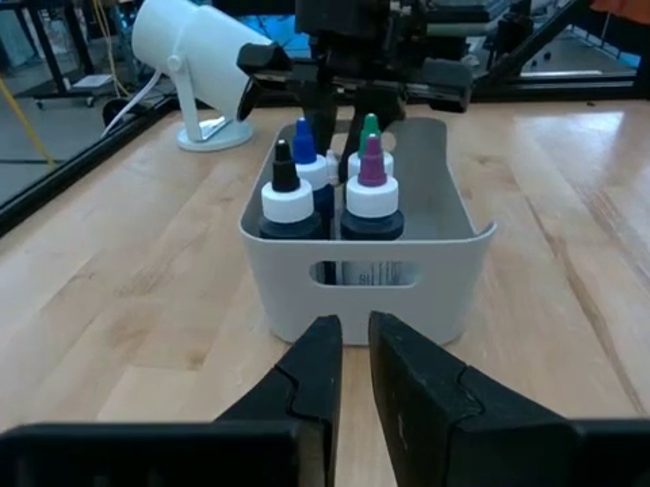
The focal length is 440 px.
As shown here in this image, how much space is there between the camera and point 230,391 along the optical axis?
25.4 cm

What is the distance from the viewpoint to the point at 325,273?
257 mm

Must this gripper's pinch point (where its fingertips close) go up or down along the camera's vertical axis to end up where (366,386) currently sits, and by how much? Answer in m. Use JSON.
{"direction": "down", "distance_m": 0.063}

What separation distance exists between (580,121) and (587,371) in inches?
18.23

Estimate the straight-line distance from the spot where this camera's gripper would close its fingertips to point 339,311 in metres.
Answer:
0.154

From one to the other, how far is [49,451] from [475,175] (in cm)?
48.8

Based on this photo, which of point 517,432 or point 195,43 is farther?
point 195,43

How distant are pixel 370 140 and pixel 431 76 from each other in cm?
10.6

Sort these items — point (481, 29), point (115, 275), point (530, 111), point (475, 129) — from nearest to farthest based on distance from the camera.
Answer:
point (115, 275), point (475, 129), point (530, 111), point (481, 29)

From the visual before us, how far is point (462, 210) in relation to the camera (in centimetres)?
29.3

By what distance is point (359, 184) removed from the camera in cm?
24.2

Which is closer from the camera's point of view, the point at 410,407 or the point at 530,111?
the point at 410,407

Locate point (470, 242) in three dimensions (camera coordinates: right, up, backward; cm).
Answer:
(7.6, 0.0, -23.1)

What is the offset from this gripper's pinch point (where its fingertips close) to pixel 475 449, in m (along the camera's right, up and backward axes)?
(0.012, -0.004, 0.058)

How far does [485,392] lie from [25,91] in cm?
479.0

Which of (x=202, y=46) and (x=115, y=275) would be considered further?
(x=202, y=46)

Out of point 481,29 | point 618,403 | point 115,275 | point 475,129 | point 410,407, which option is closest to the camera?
point 410,407

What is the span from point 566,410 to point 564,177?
29.9 centimetres

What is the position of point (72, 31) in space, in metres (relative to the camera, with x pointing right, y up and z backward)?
(-2.133, 1.789, -3.608)

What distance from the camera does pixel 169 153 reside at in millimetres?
578

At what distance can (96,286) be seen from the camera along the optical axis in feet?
1.124

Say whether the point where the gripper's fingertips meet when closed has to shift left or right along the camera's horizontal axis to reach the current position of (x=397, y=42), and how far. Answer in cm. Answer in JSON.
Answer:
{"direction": "right", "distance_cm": 4.3}

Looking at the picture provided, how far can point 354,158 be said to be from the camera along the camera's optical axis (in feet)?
0.896

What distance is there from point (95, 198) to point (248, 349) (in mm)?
306

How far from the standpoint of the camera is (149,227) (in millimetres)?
415

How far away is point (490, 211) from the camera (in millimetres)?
412

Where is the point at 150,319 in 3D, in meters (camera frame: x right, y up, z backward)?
(-0.125, -0.055, -0.308)
